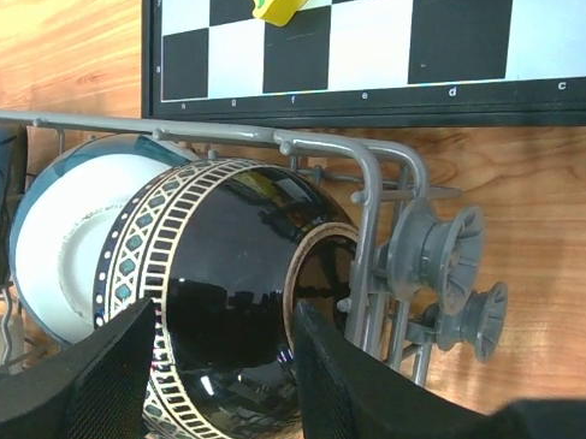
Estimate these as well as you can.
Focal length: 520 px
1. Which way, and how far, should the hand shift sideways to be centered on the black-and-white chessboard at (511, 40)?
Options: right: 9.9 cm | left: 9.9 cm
right: 9.9 cm
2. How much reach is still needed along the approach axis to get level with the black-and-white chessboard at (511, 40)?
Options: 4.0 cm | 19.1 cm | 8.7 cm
8.7 cm
